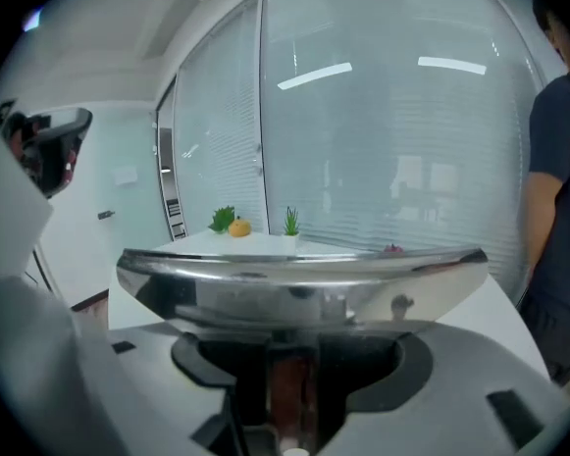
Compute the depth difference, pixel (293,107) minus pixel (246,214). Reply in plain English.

-27.6 centimetres, approximately.

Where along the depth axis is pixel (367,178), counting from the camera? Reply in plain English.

39.2 centimetres from the camera.

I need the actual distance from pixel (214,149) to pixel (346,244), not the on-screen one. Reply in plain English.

My estimate is 84.7 centimetres.

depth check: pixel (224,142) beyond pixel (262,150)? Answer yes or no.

yes

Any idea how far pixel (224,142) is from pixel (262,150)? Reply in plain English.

Around 29.2 centimetres.

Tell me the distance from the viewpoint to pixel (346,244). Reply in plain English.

It's about 48.3 centimetres away.

